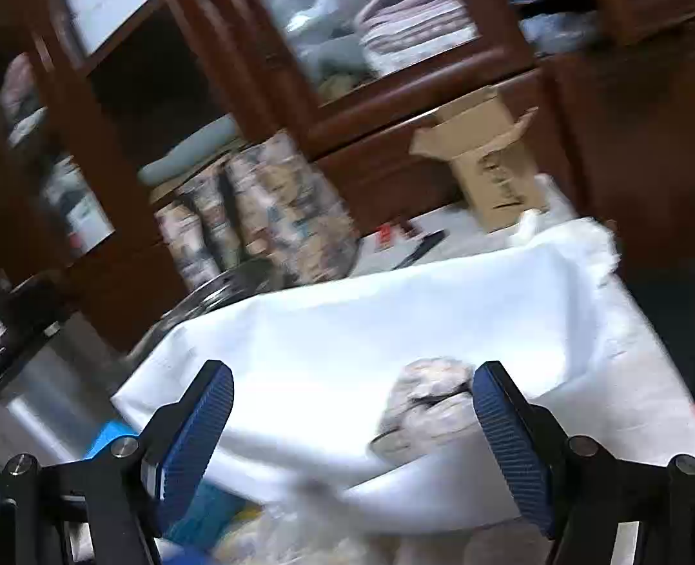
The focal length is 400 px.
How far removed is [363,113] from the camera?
54.2 centimetres

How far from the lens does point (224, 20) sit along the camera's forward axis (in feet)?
1.632

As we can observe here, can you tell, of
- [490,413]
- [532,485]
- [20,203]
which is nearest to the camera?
[532,485]

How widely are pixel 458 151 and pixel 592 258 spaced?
18.6 centimetres

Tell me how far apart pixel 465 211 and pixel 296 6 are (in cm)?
42.0

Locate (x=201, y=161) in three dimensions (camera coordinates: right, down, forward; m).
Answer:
(-0.270, -0.220, 0.674)

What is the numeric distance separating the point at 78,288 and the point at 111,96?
0.517m

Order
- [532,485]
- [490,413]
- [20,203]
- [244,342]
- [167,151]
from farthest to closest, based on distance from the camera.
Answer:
[20,203] > [167,151] > [244,342] > [490,413] > [532,485]

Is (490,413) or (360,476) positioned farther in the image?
(360,476)

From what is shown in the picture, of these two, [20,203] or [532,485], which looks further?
[20,203]

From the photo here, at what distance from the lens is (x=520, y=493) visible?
0.241 ft

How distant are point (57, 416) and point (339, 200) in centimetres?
47.2

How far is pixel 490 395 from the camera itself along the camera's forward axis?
100mm

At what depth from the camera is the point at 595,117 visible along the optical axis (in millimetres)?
451

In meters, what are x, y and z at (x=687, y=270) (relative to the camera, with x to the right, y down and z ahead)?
(0.514, -0.010, 0.437)

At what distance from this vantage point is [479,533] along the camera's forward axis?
0.176 m

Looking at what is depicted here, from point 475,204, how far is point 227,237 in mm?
347

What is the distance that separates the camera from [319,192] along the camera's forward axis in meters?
0.541

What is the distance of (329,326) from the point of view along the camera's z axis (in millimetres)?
295

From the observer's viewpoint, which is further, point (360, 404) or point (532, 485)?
point (360, 404)

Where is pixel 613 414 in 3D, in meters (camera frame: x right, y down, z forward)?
(0.158, 0.081, 0.190)

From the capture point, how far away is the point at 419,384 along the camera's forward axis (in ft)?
0.683

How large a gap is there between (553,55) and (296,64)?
14.81 inches
